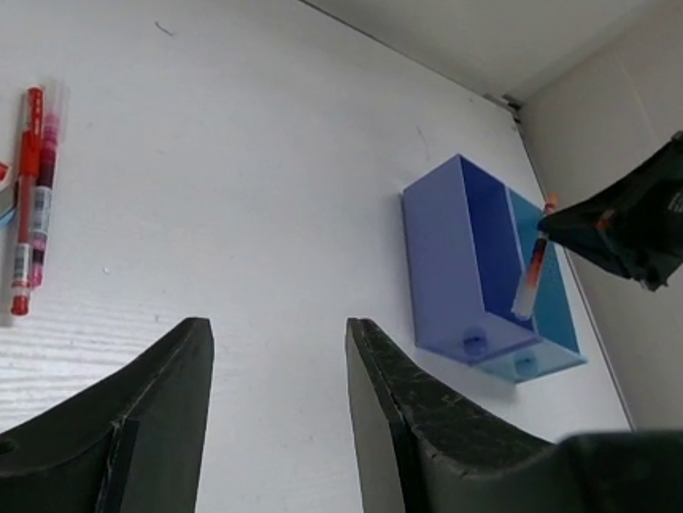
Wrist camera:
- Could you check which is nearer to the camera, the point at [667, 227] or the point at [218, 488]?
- the point at [218, 488]
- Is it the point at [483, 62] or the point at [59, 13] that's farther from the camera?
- the point at [483, 62]
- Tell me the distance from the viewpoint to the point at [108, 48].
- 0.425 meters
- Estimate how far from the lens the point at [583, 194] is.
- 0.893 meters
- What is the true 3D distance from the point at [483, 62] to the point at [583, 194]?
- 0.233 meters
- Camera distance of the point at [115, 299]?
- 0.349 meters
